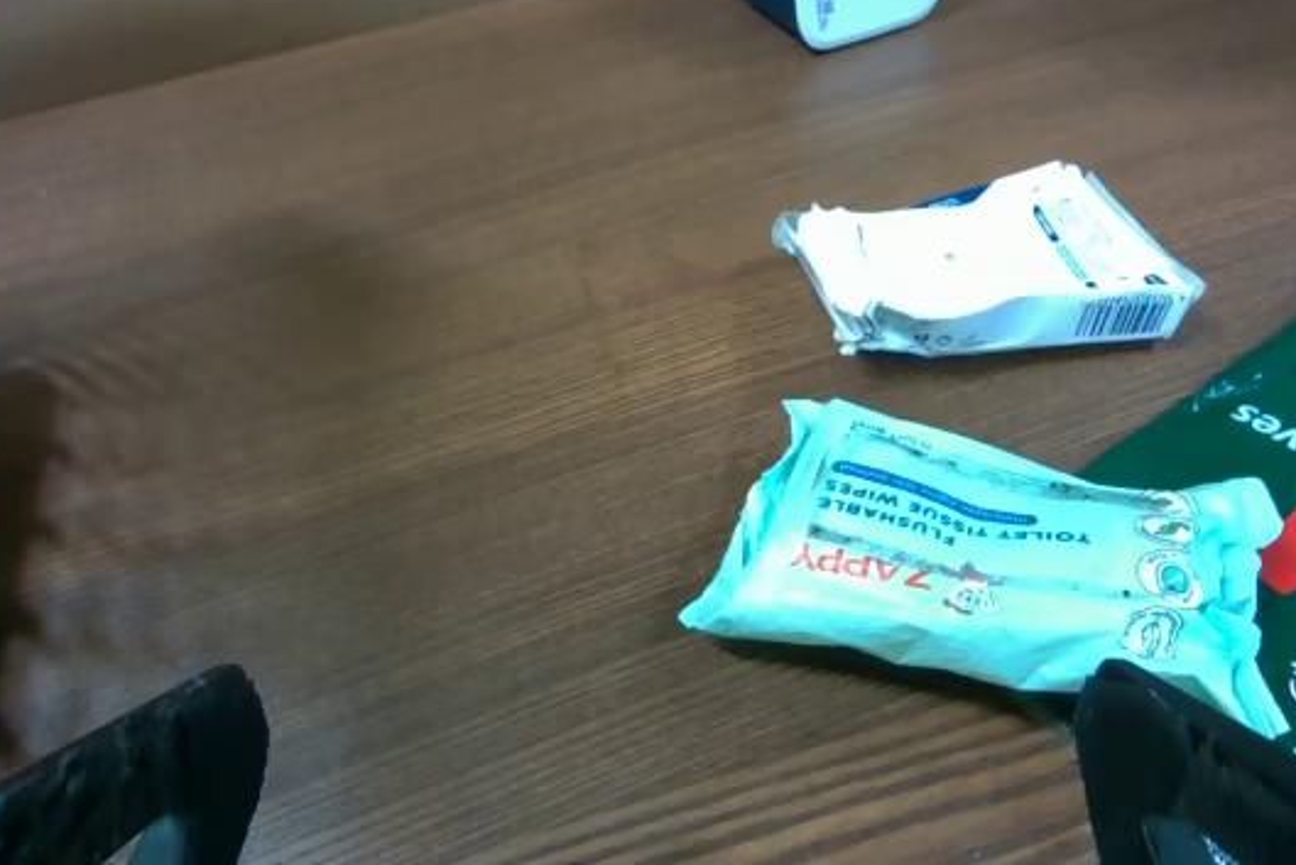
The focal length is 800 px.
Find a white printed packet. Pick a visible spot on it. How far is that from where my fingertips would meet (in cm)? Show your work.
Where the fingertips would meet: pixel (669, 707), depth ~ 9.5 cm
White printed packet: pixel (1020, 263), depth ~ 26.8 cm
Forward = object depth - fingertip depth = 26.8 - 9.5 = 17.3 cm
Right of the fingertips ~ 11.7 cm
Down from the fingertips ~ -8.9 cm
Straight-line distance = sqrt(forward**2 + right**2 + down**2) = sqrt(17.3**2 + 11.7**2 + (-8.9)**2) = 22.7 cm
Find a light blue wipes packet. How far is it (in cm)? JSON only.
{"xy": [927, 555], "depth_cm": 18.1}
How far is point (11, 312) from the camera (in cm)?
34.6
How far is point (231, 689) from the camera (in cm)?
8.6
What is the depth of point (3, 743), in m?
0.213
